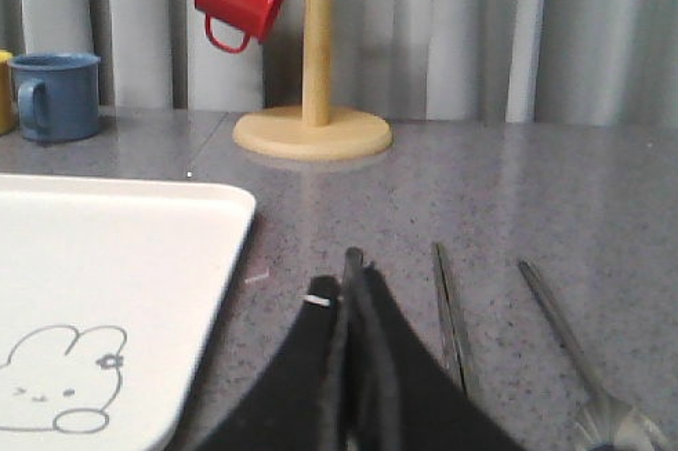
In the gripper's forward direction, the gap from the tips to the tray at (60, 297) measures 196mm.
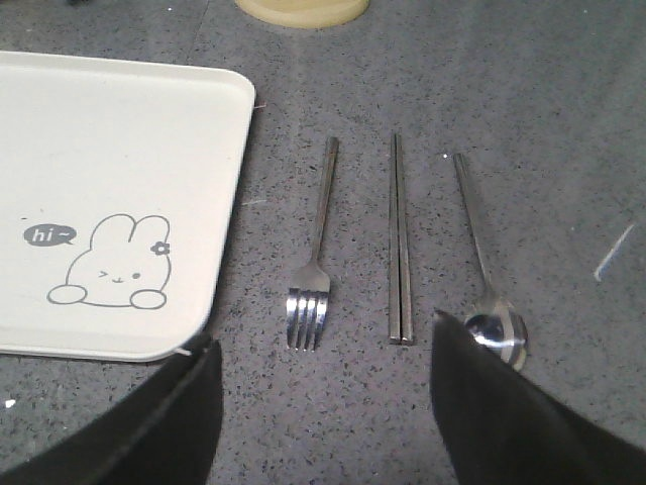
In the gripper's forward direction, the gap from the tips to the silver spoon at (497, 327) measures 160mm.
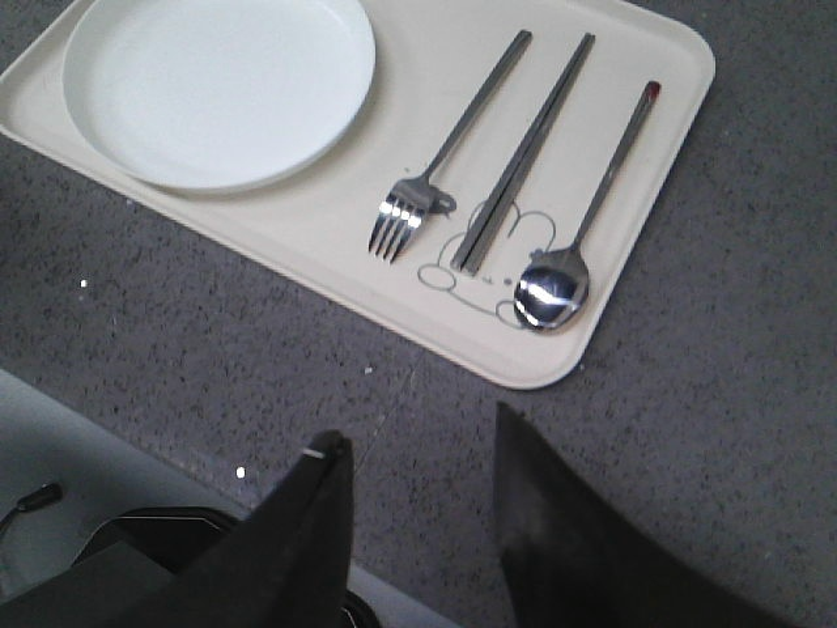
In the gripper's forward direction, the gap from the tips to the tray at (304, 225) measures 256mm.
